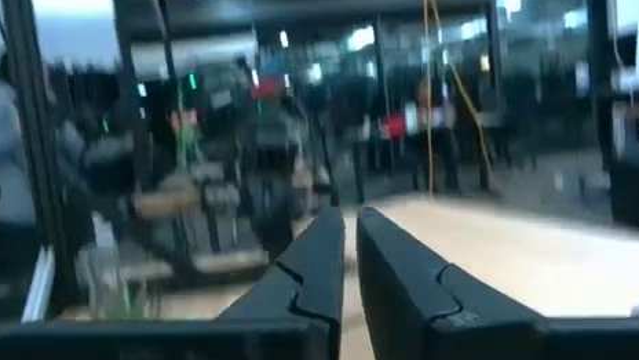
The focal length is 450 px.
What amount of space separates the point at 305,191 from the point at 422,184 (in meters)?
3.962

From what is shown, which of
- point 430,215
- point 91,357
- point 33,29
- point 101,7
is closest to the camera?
point 91,357

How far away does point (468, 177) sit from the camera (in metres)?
4.512

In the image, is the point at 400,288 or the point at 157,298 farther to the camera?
the point at 157,298

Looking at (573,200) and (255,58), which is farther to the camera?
(255,58)

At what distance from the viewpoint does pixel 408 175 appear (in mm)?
4420

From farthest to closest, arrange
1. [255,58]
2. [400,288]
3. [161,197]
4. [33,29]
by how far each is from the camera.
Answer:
1. [255,58]
2. [161,197]
3. [33,29]
4. [400,288]

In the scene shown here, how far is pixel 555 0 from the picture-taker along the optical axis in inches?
175.21

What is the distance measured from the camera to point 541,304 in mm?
296

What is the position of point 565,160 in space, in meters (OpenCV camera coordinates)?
(2.511, -0.201, 4.568)

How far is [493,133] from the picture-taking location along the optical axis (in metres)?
4.499

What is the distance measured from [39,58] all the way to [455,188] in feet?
13.872

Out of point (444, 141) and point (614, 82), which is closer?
point (614, 82)

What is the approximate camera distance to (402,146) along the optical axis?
437.6 centimetres

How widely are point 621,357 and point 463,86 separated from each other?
4.746 m

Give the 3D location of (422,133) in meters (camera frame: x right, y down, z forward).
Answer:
(1.003, -0.464, 4.380)

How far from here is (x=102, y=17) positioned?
132.95 inches

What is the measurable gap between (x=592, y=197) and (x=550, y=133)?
1.064 metres

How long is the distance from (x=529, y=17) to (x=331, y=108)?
2.231 meters

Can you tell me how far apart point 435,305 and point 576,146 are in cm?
520.0

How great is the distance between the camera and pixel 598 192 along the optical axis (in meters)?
3.739

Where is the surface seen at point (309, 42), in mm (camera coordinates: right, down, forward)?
(-102, -1356, 4330)

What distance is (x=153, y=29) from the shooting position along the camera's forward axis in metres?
3.810
